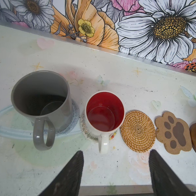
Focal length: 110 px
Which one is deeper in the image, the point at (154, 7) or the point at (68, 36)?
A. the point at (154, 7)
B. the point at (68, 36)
B
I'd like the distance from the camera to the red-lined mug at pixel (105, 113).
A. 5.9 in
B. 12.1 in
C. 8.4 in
B
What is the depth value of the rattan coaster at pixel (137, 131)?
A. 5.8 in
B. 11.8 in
B
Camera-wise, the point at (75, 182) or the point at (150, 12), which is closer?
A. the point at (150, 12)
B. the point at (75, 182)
B
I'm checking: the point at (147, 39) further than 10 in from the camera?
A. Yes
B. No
A
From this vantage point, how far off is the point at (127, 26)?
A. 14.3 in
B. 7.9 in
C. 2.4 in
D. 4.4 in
A
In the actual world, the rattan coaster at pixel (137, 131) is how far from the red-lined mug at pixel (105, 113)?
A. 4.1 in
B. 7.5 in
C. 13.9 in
A
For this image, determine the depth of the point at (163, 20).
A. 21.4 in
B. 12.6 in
B
